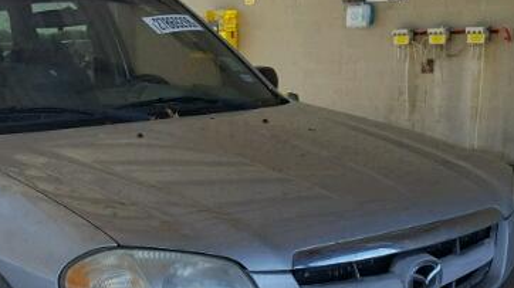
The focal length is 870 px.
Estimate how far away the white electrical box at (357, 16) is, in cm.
962.5
